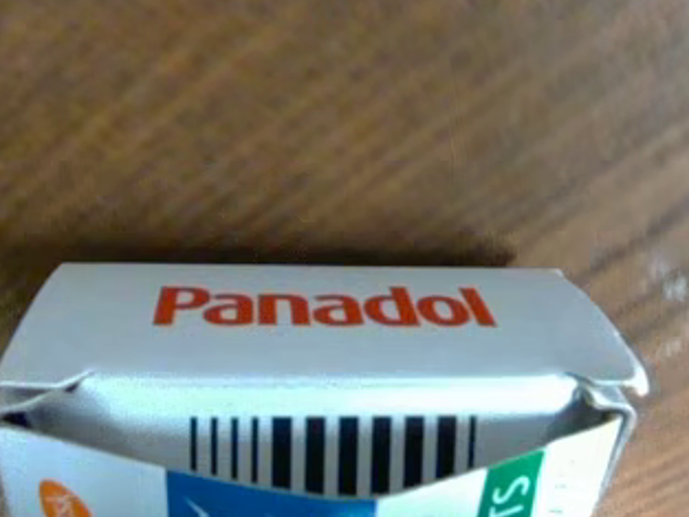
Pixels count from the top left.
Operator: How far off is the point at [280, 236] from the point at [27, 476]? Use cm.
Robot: About 3.4 centimeters.
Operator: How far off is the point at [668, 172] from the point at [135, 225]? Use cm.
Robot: About 5.6 centimeters.
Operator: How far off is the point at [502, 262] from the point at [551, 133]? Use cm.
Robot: About 1.5 centimeters.
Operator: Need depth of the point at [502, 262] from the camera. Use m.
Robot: Around 0.080 meters.
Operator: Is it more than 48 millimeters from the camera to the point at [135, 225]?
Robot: Yes.
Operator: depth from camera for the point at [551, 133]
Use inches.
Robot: It's about 2.9 inches away.
